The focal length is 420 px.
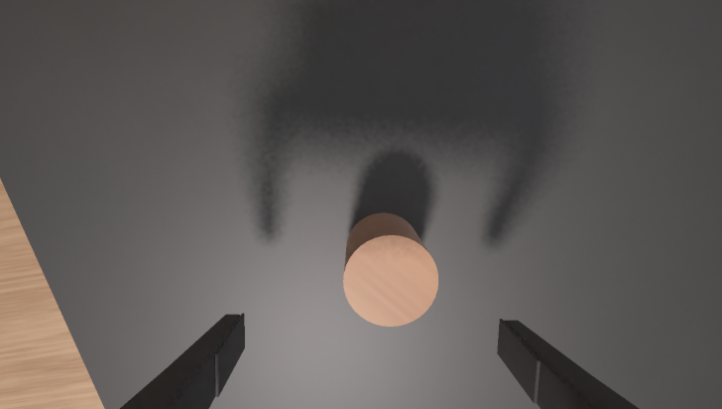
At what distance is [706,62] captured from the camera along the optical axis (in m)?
0.20

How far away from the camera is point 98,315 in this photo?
0.21 meters

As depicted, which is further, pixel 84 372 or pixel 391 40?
pixel 84 372

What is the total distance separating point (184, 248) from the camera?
210mm

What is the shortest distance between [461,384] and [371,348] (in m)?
0.05

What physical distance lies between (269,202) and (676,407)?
24.1cm

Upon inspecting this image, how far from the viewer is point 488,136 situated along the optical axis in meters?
0.20

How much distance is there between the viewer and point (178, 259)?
0.21m

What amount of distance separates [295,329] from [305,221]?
0.189 feet

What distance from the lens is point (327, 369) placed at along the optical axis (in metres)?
0.22

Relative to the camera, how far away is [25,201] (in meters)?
0.21

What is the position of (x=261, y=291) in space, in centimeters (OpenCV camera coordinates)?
(-5.1, 4.5, 21.4)

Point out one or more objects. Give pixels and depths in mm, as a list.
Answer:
- cylinder (388,271): 162 mm

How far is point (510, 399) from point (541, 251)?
0.08m

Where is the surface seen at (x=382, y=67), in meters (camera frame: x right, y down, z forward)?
(0.010, -0.065, 0.198)

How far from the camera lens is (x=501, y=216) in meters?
0.21

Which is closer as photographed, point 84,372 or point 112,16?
point 112,16
